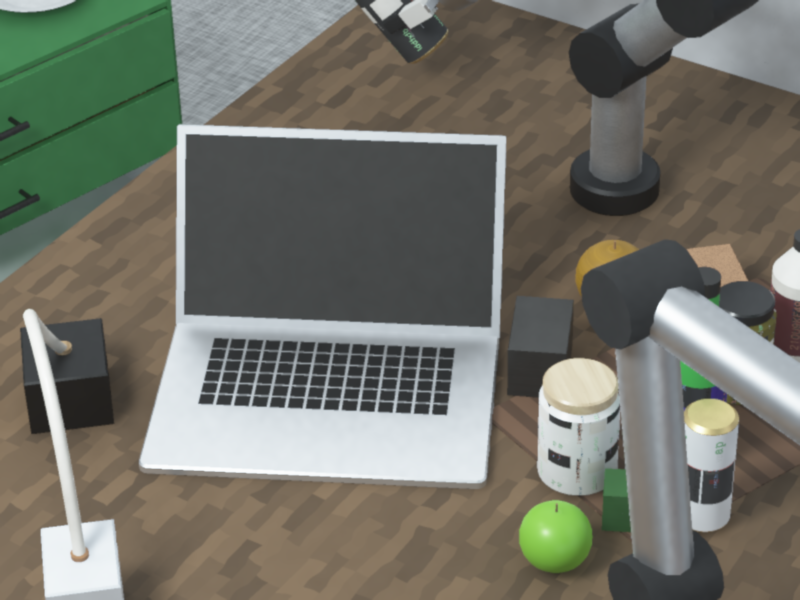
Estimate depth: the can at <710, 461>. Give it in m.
2.21 m
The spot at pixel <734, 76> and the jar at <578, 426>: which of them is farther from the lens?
the spot at pixel <734, 76>
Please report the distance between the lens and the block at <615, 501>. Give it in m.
2.25 m
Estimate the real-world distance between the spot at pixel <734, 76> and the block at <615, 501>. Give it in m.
0.87 m
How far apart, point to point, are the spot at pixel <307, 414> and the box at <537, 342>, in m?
0.25 m
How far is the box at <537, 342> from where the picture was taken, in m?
2.41 m
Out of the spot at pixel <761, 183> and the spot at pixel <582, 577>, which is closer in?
the spot at pixel <582, 577>
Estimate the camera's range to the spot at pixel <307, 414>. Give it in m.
2.41 m
